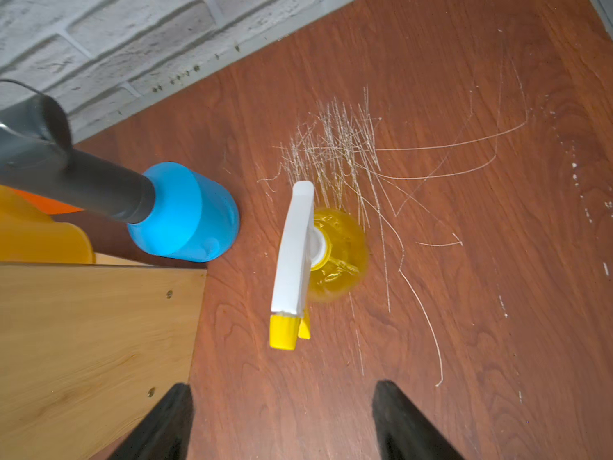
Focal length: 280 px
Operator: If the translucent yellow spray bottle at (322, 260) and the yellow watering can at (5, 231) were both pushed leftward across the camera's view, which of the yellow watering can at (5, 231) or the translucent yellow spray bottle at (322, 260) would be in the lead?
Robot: The yellow watering can.
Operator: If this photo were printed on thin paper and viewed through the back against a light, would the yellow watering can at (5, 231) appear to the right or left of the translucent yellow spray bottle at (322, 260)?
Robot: Right.
